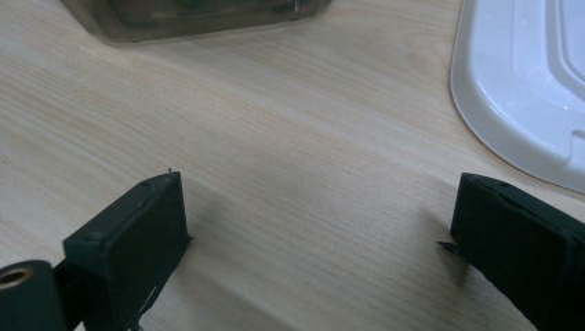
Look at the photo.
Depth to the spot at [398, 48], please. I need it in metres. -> It's 0.14 metres away.
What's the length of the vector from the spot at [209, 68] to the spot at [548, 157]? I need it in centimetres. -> 14 centimetres or so.
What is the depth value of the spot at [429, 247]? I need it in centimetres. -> Somewhere near 10 centimetres.
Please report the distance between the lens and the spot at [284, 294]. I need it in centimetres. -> The camera is 9 centimetres from the spot at [284, 294].
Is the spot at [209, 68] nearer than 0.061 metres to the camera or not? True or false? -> false
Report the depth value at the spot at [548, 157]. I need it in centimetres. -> About 10 centimetres.
